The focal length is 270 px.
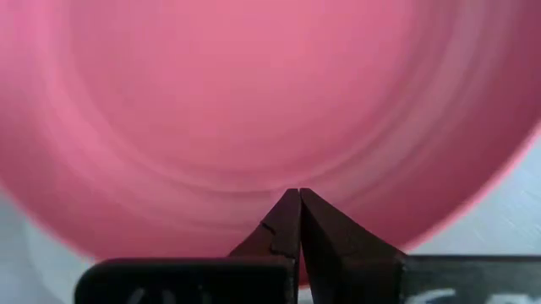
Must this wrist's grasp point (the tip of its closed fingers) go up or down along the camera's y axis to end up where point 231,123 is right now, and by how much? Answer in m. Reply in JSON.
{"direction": "up", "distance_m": 0.032}

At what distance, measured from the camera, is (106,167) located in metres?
0.139

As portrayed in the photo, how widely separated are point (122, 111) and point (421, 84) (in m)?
0.146

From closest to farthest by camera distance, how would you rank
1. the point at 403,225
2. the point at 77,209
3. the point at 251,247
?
1. the point at 251,247
2. the point at 403,225
3. the point at 77,209

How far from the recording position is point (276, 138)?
13.0 centimetres

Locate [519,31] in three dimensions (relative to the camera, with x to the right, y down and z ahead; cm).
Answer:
(9.6, -4.8, 10.8)

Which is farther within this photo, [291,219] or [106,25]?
[106,25]

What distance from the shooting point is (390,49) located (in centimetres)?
12.5

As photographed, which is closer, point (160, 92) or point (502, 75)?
point (502, 75)

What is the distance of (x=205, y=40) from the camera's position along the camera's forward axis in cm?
13.3

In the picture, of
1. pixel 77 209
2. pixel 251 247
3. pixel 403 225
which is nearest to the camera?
pixel 251 247

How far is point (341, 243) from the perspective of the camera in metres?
0.064

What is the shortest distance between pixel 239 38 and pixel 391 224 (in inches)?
4.20

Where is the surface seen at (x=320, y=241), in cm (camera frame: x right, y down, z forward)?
(1.2, 2.4, 7.3)

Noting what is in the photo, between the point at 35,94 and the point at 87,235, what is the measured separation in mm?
80

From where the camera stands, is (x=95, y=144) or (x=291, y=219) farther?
(x=95, y=144)

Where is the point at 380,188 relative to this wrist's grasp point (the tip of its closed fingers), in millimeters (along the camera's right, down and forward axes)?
(35, -2, 11)

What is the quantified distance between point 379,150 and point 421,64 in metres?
0.043

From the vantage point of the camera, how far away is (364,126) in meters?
0.126

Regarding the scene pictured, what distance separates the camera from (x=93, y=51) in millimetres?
142

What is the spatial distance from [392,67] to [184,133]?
4.07 inches

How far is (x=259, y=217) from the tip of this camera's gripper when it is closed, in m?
0.030

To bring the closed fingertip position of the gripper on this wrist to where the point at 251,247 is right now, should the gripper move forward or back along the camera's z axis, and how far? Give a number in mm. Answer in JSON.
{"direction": "back", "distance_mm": 47}

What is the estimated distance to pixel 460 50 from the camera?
0.389ft

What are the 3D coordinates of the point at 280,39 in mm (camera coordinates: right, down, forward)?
(2, -53, 128)

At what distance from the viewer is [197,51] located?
0.134m

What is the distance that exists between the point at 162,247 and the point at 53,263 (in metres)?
0.074
